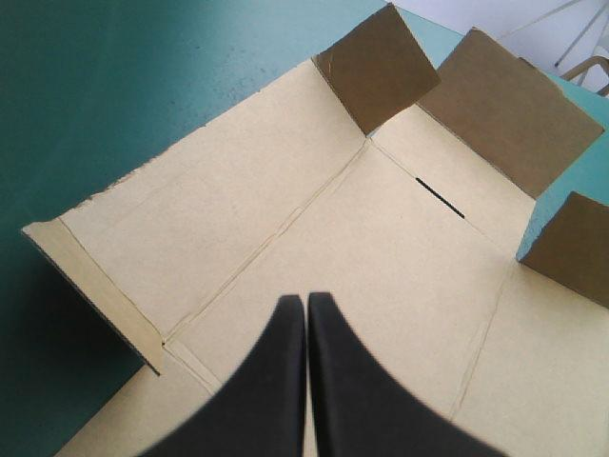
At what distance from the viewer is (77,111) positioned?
368mm

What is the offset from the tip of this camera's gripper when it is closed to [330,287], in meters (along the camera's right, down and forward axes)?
(0.021, 0.030, 0.231)

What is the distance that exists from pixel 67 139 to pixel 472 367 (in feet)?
1.147

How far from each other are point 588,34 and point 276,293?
3.272 metres

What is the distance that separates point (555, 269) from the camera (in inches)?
18.10

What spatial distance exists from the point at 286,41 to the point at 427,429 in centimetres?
51.1

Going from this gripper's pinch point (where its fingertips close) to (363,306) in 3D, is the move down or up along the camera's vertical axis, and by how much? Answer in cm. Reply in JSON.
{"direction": "down", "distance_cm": 4.4}

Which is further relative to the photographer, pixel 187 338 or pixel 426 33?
pixel 426 33

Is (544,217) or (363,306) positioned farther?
(544,217)

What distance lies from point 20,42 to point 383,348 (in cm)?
37.4

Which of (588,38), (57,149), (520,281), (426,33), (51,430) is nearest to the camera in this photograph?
(51,430)

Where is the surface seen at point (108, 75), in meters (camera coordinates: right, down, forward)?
(-0.162, -0.110, 0.401)

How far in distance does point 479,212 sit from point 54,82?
40.2 cm

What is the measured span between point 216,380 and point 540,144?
0.393 meters

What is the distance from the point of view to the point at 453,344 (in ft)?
1.203

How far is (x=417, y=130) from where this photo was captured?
50.1 cm

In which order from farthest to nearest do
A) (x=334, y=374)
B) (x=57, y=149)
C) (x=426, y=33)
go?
(x=426, y=33)
(x=57, y=149)
(x=334, y=374)

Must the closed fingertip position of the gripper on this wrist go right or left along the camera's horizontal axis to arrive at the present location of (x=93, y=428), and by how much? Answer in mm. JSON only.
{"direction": "left", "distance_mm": 112}

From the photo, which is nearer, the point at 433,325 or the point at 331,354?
the point at 331,354

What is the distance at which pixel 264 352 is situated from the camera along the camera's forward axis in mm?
88

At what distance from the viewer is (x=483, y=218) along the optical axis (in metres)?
0.475

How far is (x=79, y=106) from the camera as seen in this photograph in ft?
1.220

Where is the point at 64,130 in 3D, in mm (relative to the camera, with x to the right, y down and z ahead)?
(-176, -55, 354)

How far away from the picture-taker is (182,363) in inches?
11.07

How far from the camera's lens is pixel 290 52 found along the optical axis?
0.516 metres

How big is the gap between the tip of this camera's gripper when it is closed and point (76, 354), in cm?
20.9

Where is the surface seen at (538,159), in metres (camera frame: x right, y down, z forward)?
(0.247, -0.048, 0.495)
